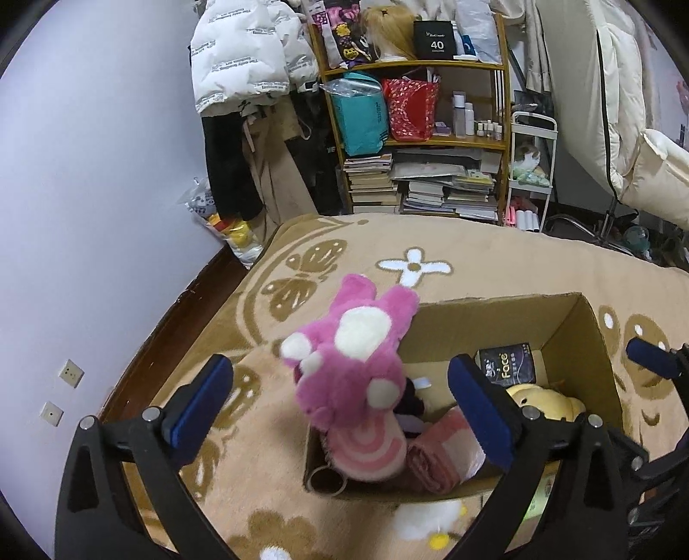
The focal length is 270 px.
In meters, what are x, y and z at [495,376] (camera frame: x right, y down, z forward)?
(0.156, 0.096, 0.224)

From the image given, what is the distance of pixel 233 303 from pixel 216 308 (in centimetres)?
87.2

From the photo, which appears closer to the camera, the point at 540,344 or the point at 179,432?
the point at 179,432

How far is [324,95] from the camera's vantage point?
35.03 inches

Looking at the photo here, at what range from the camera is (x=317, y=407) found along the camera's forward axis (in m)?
0.133

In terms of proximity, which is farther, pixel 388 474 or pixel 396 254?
pixel 396 254

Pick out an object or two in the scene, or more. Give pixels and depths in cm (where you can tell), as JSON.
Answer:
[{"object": "pink plush toy", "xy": [358, 379], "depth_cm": 13.6}, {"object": "cardboard box", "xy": [573, 319]}]

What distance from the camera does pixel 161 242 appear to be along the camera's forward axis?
0.905m

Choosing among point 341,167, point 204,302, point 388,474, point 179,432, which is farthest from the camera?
point 204,302

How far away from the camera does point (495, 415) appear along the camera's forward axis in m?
0.065

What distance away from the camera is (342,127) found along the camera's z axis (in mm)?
877

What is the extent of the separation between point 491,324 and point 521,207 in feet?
3.579

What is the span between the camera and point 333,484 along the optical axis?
0.132 meters

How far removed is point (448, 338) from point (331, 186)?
101.3cm

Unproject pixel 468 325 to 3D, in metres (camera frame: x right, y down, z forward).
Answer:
(0.113, 0.039, 0.214)

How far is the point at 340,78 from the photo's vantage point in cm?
75.5

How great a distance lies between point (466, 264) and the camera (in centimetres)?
38.0

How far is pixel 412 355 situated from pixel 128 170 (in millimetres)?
1087
